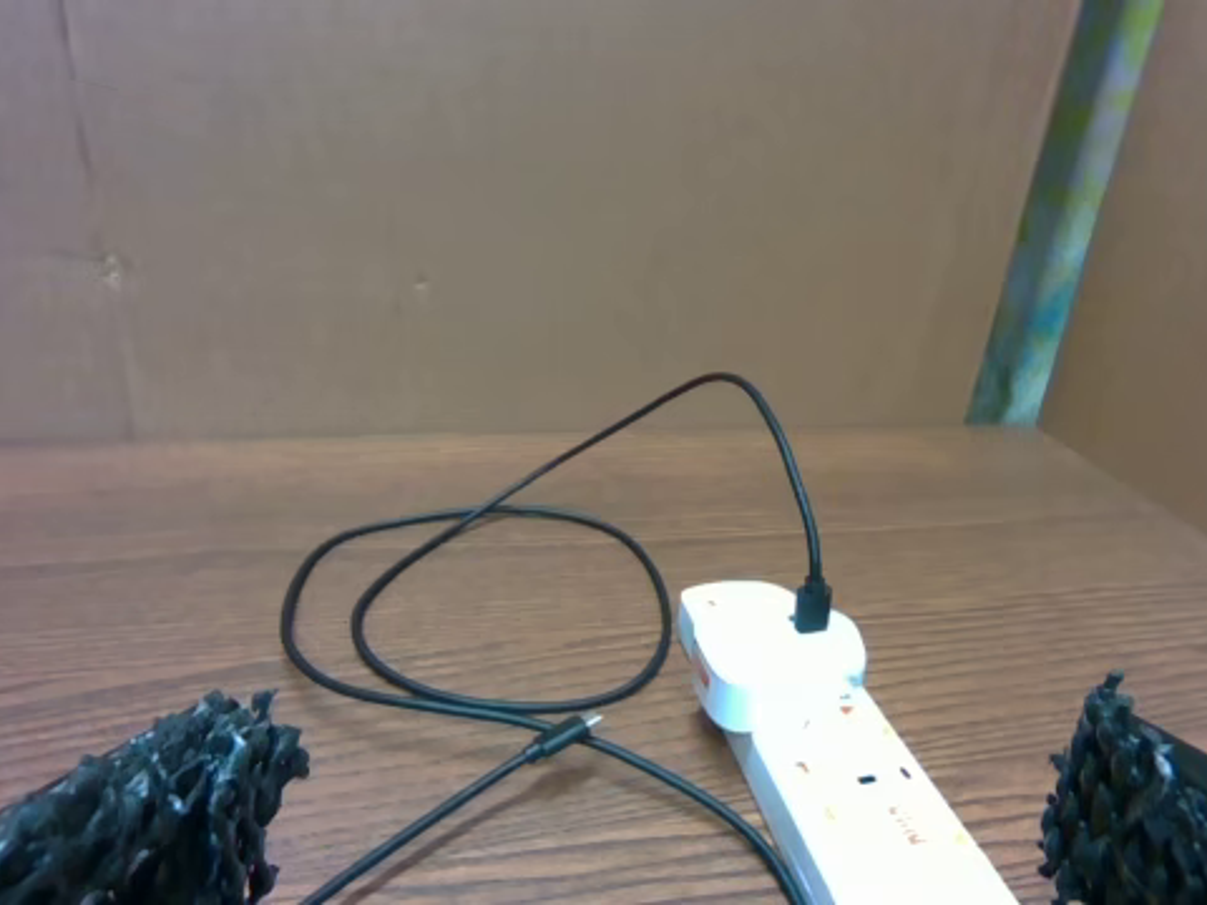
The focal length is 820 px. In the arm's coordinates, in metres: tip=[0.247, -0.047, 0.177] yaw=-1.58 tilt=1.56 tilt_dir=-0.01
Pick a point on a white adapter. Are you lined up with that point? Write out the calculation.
White adapter: pixel (873, 840)
Spot straight below the gripper: below the picture
Offset right in the picture ≈ 0.083 m
Offset up in the picture ≈ 0.126 m
Picture right, in the arm's axes = (cos(yaw), sin(yaw)) = (cos(-1.58), sin(-1.58)) = (-0.009, -1.000)
Picture up, in the arm's axes = (-sin(yaw), cos(yaw)) = (1.000, -0.009)
Move = offset right × picture right + offset up × picture up = 0.083 × (-0.009, -1.000) + 0.126 × (1.000, -0.009) = (0.125, -0.084) m
New position = tip + move = (0.247, -0.047) + (0.125, -0.084) = (0.372, -0.131) m
Length of the move = √(0.125² + (-0.084)²) = 0.151 m
Lined up (within 0.02 m)? 0.151 ≥ 0.02, so no
